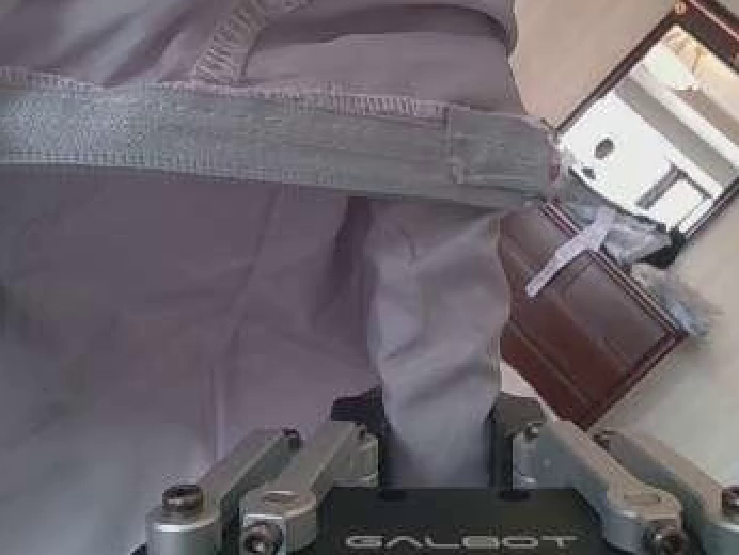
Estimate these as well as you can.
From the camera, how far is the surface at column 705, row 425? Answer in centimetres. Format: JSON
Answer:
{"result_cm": 326.4}
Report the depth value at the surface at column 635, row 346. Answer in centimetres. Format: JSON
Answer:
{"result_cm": 289.6}
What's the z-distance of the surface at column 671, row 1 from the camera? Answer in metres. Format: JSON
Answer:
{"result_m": 3.346}
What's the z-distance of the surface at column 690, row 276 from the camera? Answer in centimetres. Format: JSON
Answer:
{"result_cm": 329.3}
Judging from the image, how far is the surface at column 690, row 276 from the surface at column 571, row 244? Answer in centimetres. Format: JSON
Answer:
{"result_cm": 67.4}
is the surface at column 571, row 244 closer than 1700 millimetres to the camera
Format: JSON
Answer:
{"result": false}
